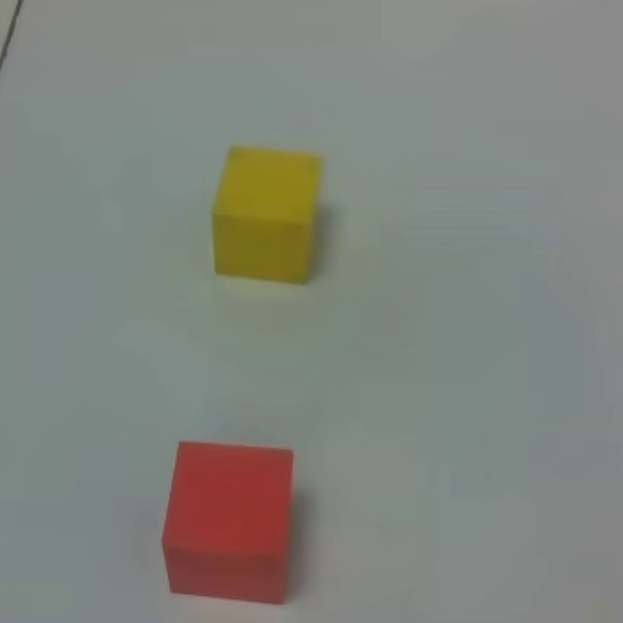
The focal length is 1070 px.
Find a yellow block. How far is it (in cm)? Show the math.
Position in the image: (268, 188)
Edges: (257, 276), (271, 150)
Apparent span = √((271 − 257)² + (276 − 150)²) = 127 px
Actual span ≈ 5.4 cm
Distance from the camera = focal length × actual span / apparent span = 1070 × 5.4 / 127 = 45.5 cm
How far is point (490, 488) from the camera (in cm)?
39.8
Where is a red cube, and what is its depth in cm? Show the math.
Position in the image: (229, 507)
Edges: (222, 597), (233, 447)
Apparent span = √((233 − 222)² + (597 − 447)²) = 150 px
Actual span ≈ 5.2 cm
Distance from the camera = focal length × actual span / apparent span = 1070 × 5.2 / 150 = 37.1 cm
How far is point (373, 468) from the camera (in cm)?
40.6
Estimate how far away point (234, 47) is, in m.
0.572
